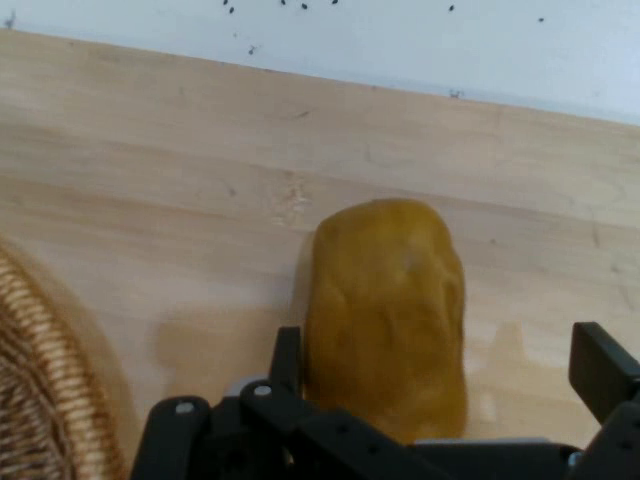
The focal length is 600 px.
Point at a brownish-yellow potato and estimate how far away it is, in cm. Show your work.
Location: (383, 332)
Opposite edges: (306, 321), (462, 321)
Size in the image = 462 - 306 = 156 px
True size ≈ 5.1 cm
Distance = focal length · true size / size in the image = 600 · 5.1 / 156 = 19.6 cm
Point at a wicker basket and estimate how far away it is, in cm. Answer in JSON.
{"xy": [52, 377], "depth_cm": 16.3}
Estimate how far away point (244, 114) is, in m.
0.27
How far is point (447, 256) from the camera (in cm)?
20.2
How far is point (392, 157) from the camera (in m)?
0.26
